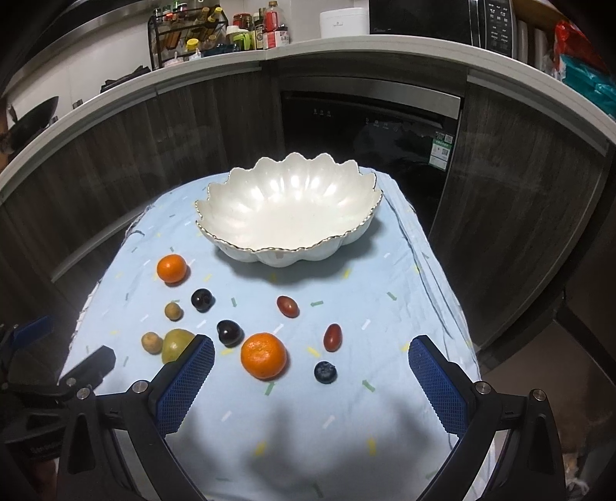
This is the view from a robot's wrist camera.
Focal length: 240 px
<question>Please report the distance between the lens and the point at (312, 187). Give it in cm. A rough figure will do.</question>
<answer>43 centimetres.</answer>
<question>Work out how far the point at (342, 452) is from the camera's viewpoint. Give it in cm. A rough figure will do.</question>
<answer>16 centimetres.</answer>
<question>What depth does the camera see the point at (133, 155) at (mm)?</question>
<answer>485 millimetres.</answer>
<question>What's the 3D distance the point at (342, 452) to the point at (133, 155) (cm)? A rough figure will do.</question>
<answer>79 centimetres.</answer>
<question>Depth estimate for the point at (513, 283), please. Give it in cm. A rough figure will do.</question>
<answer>40 centimetres.</answer>
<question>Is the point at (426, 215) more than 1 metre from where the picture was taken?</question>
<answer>Nope.</answer>
